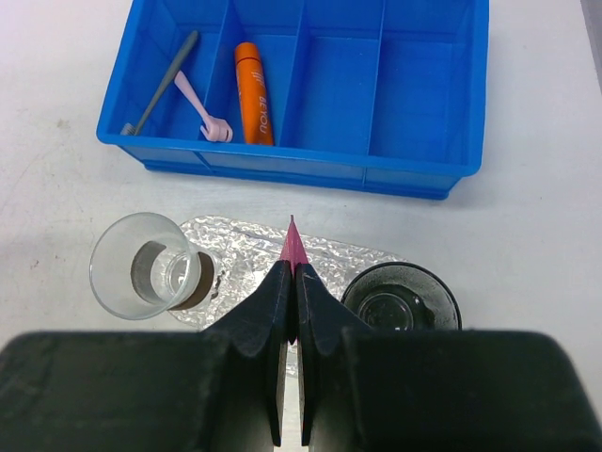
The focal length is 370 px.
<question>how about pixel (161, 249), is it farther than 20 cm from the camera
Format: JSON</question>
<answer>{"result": true}</answer>
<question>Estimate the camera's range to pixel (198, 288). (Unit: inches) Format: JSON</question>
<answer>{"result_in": 13}</answer>
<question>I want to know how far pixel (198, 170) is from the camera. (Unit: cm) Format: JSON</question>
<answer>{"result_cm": 40}</answer>
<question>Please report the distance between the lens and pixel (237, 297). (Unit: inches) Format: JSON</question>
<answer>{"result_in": 15}</answer>
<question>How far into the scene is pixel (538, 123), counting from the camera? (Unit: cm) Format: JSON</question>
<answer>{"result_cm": 38}</answer>
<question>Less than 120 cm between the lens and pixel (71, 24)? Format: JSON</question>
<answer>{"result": true}</answer>
